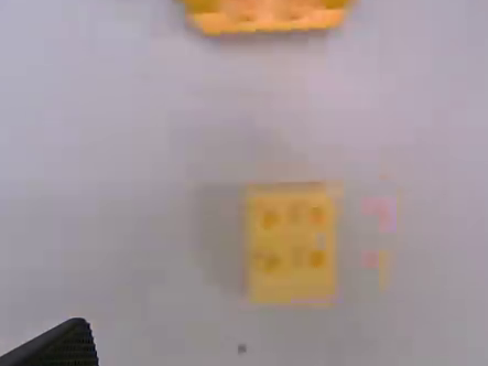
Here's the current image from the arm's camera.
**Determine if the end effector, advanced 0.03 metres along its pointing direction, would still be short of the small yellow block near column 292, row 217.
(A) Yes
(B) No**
A

